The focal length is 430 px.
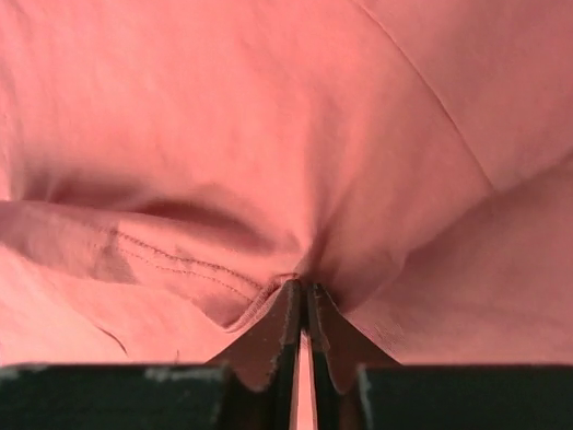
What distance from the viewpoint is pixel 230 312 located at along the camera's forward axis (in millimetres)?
160

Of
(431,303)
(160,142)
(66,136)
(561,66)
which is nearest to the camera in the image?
(561,66)

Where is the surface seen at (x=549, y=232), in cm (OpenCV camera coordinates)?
(6.8, 0.4, 10.6)

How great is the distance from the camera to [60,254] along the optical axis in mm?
188

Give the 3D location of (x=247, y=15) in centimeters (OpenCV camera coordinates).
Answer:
(-1.1, -5.7, 12.6)

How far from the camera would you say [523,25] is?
9.6 centimetres

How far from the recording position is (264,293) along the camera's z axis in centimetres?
15.3

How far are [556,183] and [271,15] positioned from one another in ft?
0.287

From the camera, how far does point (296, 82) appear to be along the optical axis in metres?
0.125

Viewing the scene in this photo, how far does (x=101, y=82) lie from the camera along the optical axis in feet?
0.527

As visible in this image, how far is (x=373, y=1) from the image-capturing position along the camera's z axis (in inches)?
4.24

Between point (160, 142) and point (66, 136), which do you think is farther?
point (66, 136)

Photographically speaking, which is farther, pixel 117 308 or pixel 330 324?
pixel 117 308

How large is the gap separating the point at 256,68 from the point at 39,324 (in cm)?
19.6

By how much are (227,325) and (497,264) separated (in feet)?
0.323

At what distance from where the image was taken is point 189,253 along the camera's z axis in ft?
0.524

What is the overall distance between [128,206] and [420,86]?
0.121 m

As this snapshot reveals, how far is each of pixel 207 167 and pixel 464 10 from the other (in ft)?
0.300

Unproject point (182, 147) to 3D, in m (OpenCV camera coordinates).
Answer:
(-0.036, -0.024, 0.153)

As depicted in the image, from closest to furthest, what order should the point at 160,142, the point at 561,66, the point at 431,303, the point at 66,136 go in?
the point at 561,66 < the point at 431,303 < the point at 160,142 < the point at 66,136

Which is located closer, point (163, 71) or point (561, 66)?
point (561, 66)

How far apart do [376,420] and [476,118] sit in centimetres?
9.4

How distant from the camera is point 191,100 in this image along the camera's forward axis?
0.477ft
